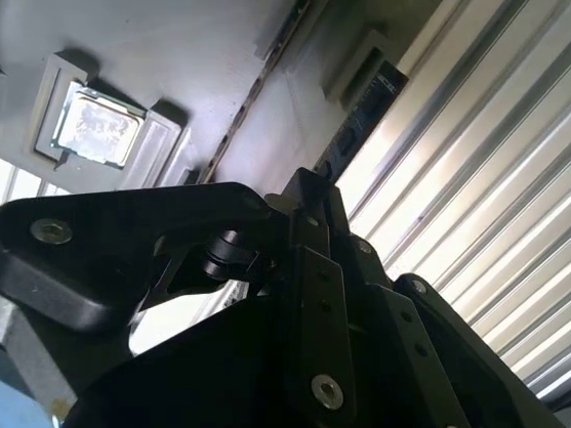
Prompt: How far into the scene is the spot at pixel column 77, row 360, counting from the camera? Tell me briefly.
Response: About 65 millimetres from the camera.

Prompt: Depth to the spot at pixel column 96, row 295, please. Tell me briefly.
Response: Close to 67 millimetres.

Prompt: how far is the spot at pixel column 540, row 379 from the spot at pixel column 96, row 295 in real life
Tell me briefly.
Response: Around 343 millimetres.

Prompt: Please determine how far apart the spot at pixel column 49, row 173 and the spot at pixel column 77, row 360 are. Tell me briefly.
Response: The distance is about 188 millimetres.

